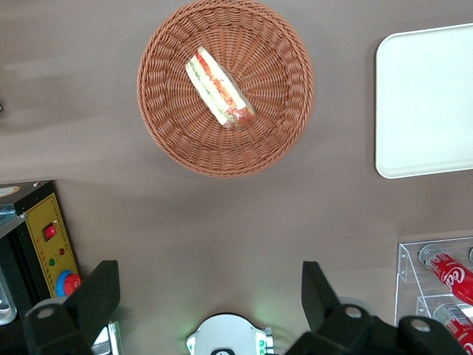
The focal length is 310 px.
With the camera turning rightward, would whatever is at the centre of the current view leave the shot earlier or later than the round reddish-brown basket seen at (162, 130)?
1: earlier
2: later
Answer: 2
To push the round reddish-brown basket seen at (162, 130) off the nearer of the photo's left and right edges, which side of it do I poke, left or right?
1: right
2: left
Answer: 1
